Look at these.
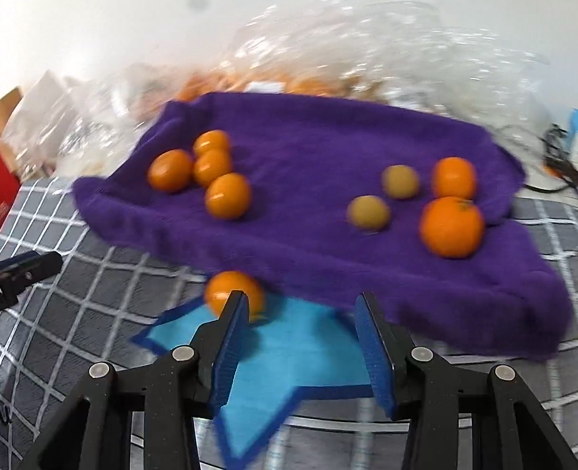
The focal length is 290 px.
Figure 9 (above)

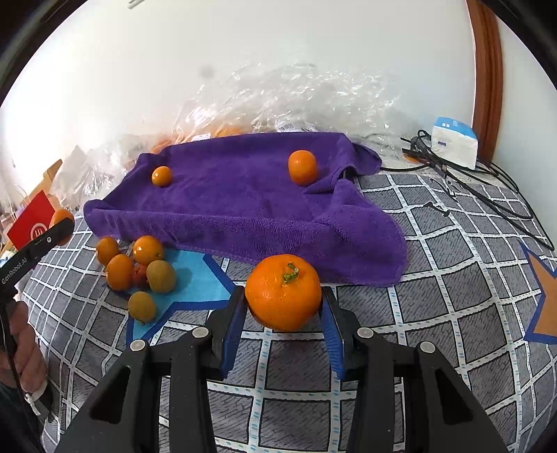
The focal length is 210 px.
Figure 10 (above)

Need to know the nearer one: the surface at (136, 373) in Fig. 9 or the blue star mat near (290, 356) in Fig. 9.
the surface at (136, 373) in Fig. 9
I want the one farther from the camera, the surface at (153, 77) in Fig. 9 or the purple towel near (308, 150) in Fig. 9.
the surface at (153, 77) in Fig. 9
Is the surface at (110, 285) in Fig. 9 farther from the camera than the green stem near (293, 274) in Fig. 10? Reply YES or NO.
YES
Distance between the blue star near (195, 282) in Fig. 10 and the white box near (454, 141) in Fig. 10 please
approximately 0.411 meters
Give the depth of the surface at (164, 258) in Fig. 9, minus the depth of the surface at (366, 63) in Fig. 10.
-0.104 meters
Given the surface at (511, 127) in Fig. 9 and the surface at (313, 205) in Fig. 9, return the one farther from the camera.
the surface at (511, 127) in Fig. 9
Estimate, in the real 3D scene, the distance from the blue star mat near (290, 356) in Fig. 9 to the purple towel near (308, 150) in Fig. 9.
approximately 0.196 meters
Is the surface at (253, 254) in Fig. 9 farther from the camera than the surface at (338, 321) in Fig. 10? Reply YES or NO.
YES
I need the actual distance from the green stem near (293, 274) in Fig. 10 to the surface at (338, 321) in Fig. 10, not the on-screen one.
approximately 0.031 meters
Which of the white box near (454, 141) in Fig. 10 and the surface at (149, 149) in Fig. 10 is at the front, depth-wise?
the white box near (454, 141) in Fig. 10
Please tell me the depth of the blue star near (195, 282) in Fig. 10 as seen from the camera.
approximately 0.164 meters
